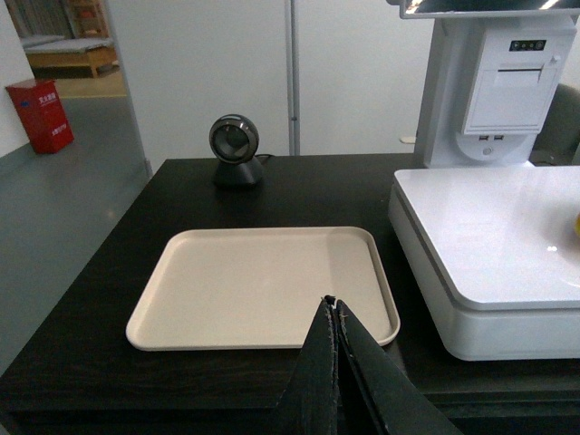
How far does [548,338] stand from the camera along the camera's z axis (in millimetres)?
334

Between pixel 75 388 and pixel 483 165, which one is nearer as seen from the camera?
pixel 75 388

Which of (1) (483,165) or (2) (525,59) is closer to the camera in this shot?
(2) (525,59)

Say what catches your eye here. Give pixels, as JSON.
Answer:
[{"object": "wooden shelf", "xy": [72, 59]}, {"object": "grey floor", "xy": [63, 208]}]

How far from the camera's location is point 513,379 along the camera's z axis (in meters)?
0.35

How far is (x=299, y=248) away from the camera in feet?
1.76

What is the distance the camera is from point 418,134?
2.170ft

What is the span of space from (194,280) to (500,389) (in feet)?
1.21

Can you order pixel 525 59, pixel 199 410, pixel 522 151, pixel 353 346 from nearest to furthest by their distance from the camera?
1. pixel 353 346
2. pixel 199 410
3. pixel 525 59
4. pixel 522 151

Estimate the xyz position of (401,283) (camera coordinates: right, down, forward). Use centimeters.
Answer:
(13.3, 7.5, 46.7)

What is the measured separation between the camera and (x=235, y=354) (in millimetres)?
388

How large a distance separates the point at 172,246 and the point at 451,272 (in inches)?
15.08

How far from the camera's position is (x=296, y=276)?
19.07 inches

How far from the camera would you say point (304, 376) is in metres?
0.07

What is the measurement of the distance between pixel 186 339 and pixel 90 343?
0.11 metres

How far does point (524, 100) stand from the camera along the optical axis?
0.53 m

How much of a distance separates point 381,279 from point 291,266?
12.2 centimetres

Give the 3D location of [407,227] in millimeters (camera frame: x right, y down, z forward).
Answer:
(143, 4, 479)
